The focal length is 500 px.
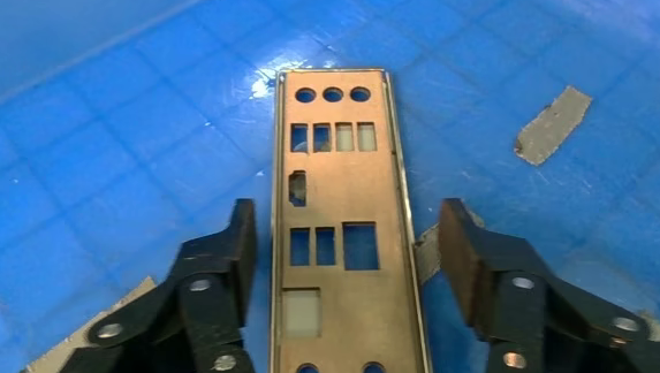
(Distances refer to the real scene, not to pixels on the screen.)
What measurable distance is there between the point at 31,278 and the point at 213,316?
106 millimetres

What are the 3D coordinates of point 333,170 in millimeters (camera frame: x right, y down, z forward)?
(1, -6, 198)

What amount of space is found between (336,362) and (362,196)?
2.49 inches

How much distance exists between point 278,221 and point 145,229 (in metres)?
0.05

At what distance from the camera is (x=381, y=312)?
0.17 meters

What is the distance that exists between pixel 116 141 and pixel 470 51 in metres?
0.17

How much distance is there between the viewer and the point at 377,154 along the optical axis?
20.3 centimetres

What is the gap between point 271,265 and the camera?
6.92 inches

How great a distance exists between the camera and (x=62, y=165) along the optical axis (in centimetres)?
20.1

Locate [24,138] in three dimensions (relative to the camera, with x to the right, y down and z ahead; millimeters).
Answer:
(-130, -20, 209)

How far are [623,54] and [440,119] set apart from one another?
0.10 metres

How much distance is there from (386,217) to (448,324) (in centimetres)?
4.4

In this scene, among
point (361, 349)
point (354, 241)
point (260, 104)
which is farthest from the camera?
point (260, 104)

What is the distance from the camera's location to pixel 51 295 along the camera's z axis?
17.0 centimetres

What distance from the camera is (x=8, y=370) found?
0.509ft

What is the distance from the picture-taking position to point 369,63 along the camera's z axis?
0.24 m

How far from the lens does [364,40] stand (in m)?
0.25

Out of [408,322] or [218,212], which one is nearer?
[408,322]

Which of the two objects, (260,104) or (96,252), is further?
(260,104)

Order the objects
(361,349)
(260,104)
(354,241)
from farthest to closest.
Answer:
(260,104) → (354,241) → (361,349)

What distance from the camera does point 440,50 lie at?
9.57 inches

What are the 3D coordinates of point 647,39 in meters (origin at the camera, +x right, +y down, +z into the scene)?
(0.155, -0.072, 0.250)

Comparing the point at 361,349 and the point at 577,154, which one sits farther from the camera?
the point at 577,154
